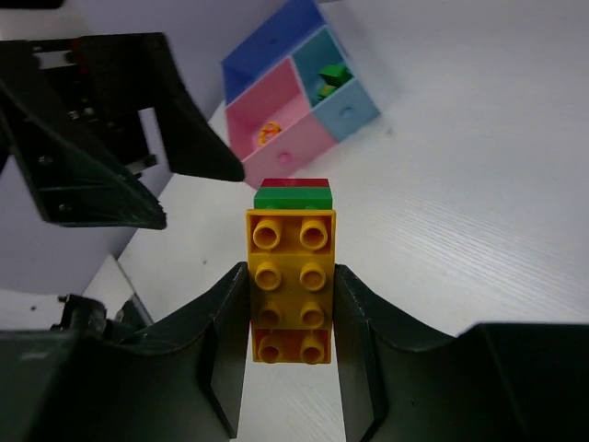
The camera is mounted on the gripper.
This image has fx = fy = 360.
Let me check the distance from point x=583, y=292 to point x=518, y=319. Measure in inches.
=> 2.0
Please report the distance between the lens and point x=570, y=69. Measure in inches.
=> 14.7
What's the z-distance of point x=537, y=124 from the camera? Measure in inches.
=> 14.5
